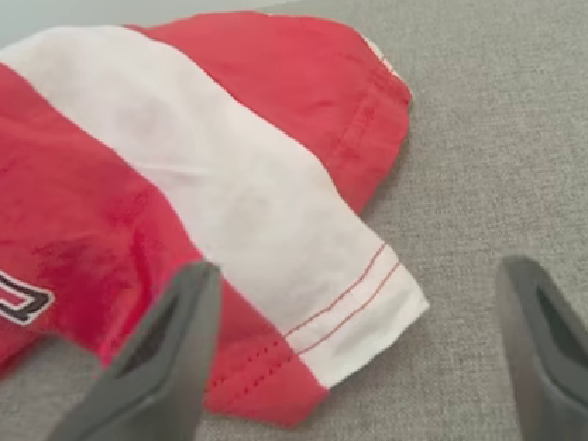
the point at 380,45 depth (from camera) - 12.2 inches
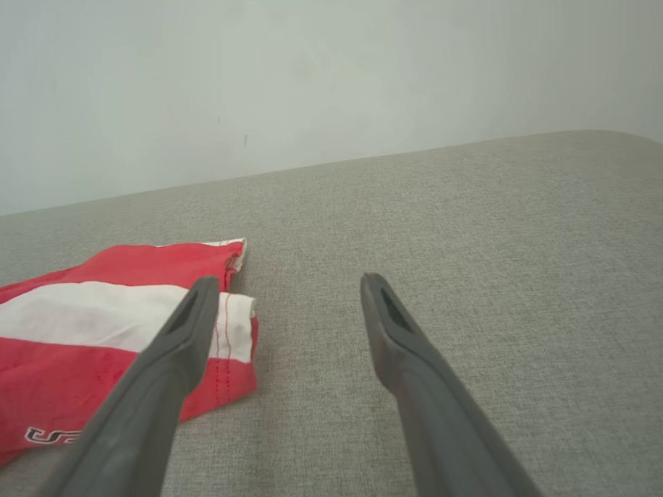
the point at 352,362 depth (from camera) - 7.0 inches
